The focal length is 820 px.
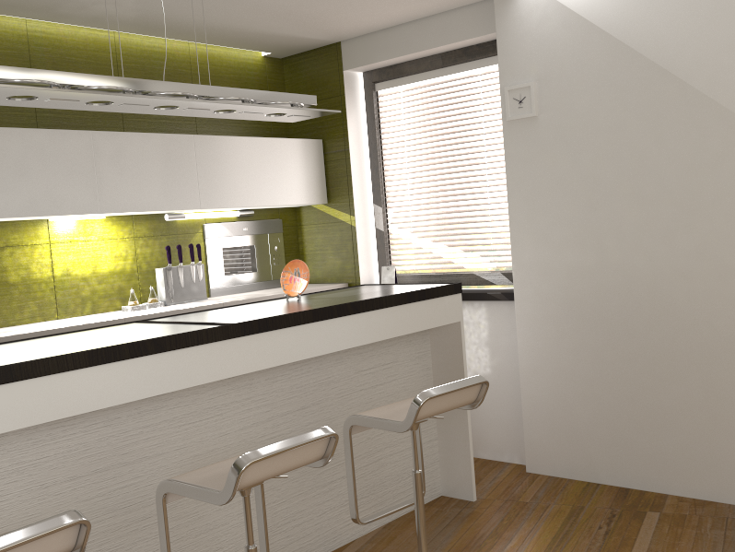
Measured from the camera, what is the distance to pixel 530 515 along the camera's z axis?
3.93 meters

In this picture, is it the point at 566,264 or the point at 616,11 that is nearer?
the point at 616,11

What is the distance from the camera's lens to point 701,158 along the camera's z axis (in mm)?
3796

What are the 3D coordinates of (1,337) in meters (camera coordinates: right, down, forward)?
(-1.68, 0.28, 3.76)

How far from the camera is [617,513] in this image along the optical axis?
3.86 metres

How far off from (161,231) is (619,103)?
2721mm

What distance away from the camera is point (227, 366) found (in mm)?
3024

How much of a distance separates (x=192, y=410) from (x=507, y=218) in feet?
8.02

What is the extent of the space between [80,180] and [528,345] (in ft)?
8.32

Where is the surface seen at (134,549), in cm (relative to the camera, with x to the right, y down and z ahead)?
(-84, 99, 295)

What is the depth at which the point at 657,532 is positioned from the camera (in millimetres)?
3605

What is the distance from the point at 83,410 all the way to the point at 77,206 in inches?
73.6

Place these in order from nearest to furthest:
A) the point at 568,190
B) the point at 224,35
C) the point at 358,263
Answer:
the point at 568,190, the point at 224,35, the point at 358,263

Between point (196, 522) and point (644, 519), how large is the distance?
2046mm

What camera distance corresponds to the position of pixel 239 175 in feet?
16.4

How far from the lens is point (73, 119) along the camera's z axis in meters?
4.55

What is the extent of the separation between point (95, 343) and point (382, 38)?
3049 millimetres

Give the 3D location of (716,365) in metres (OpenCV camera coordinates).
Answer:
(1.65, 0.42, 3.84)

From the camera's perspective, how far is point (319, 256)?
18.6 ft

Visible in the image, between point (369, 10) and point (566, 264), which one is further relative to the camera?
point (369, 10)

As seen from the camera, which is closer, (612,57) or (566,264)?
(612,57)

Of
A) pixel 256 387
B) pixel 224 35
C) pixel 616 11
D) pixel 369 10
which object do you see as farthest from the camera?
pixel 224 35

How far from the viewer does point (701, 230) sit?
12.6ft
